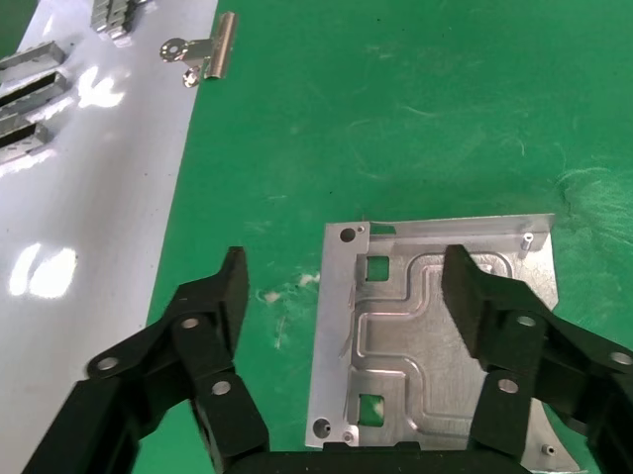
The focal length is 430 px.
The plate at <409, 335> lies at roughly 8in from the camera.
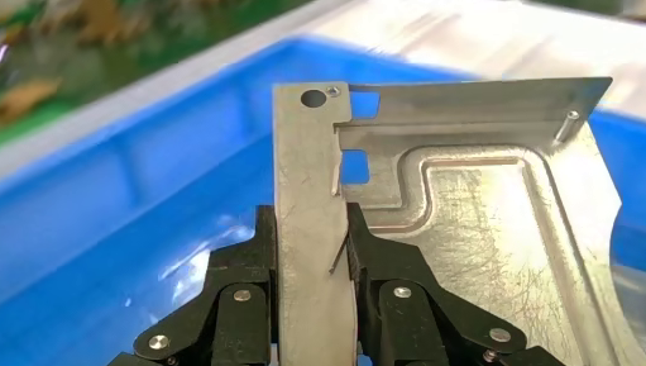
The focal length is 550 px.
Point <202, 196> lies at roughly 18in from the camera.
